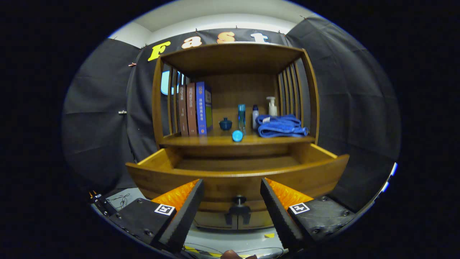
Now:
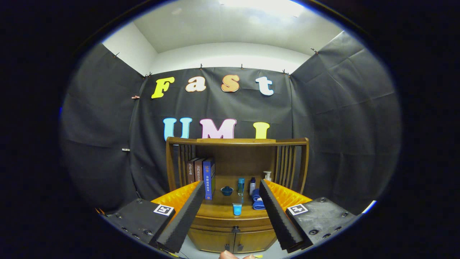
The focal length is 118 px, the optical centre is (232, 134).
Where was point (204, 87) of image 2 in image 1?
[200, 43]
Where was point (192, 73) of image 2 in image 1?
[188, 35]
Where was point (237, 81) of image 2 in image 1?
[232, 36]
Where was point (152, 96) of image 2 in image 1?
[149, 59]
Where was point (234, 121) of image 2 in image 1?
hidden
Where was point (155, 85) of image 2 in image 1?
[151, 51]
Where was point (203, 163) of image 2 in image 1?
[196, 84]
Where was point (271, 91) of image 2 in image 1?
[267, 43]
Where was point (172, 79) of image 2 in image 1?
[168, 43]
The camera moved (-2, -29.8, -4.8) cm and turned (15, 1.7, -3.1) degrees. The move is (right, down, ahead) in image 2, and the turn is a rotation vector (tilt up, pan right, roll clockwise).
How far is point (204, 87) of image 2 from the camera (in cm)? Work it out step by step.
Same point in image 1: (200, 43)
Lens distortion: too large to triangulate
Depth by eye ≈ 114.5 cm
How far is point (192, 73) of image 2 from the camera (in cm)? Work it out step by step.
Same point in image 1: (188, 35)
Lens distortion: too large to triangulate
Depth by eye ≈ 118.0 cm
